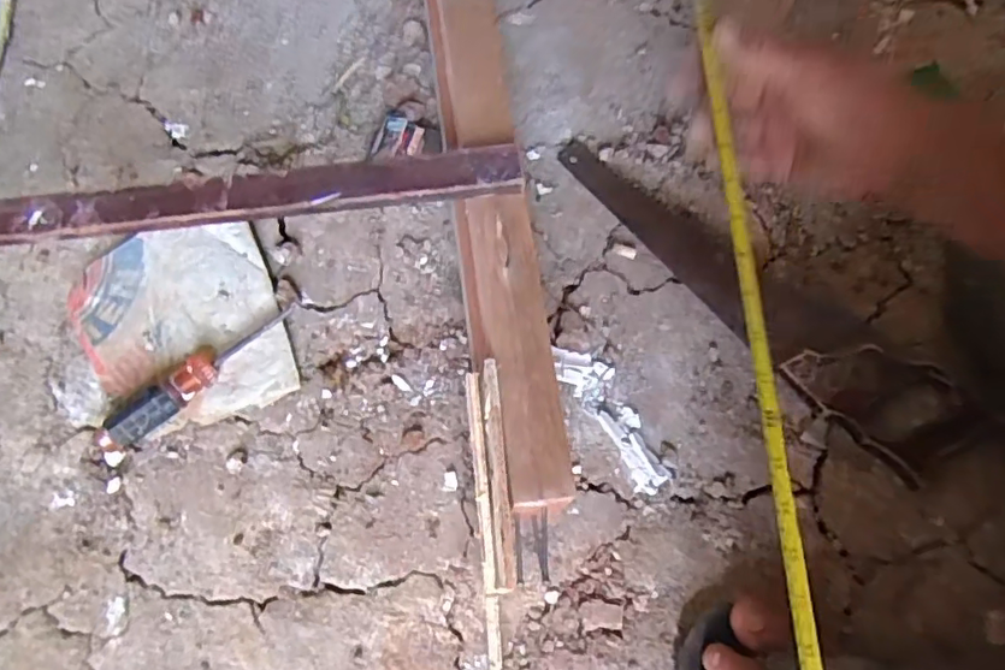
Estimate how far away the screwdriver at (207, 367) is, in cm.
57.8
